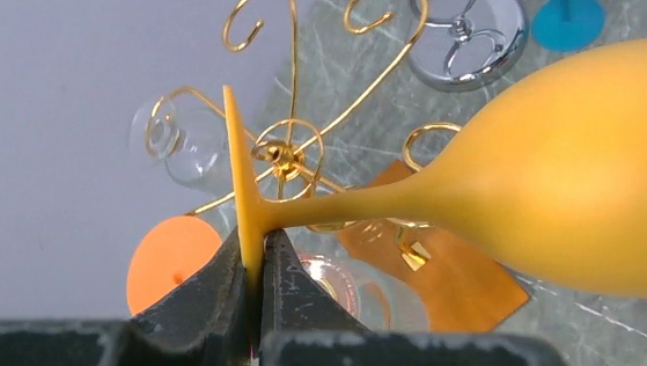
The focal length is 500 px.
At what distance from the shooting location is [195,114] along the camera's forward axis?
1.268 ft

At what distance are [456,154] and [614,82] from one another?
42 mm

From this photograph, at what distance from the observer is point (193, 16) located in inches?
24.60

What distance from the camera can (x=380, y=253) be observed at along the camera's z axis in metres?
0.591

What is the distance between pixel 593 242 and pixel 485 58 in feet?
1.706

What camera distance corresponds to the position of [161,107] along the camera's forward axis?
37.3 centimetres

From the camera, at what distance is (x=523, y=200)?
13.5 centimetres

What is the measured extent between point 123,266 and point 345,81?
15.94 inches

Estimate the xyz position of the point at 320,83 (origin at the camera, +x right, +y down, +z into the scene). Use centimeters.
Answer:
(-0.6, -14.4, 72.8)

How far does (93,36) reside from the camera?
53.2cm

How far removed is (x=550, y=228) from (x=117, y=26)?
1.783 feet

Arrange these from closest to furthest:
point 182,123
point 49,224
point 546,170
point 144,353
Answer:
point 144,353 → point 546,170 → point 182,123 → point 49,224

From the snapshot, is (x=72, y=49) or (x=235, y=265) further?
(x=72, y=49)

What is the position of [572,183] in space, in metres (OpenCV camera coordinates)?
(0.062, 0.000, 0.129)

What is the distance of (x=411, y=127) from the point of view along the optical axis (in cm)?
64.2

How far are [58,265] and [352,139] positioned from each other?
410 millimetres

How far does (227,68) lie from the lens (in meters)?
0.700

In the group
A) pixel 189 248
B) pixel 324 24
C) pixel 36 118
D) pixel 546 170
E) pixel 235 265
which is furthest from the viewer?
pixel 324 24

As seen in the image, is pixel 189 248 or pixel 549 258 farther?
pixel 189 248

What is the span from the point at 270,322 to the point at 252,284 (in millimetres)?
22

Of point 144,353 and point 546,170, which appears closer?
point 144,353

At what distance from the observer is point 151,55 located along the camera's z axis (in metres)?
0.598

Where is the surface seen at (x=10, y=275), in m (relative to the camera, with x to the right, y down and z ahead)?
(-0.366, 0.108, 0.556)
